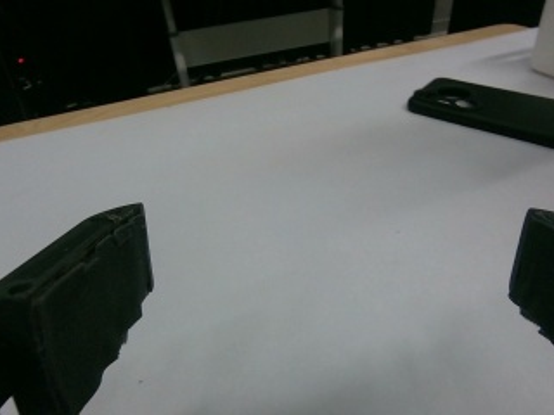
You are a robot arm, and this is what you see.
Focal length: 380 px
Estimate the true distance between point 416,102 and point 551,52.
17.4 cm.

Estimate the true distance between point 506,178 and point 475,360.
15.2 cm.

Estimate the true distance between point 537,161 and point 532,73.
19.6 cm.

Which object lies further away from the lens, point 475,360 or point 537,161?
Point 537,161.

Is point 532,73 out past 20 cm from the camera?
Yes.

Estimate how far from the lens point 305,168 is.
28.7 cm.

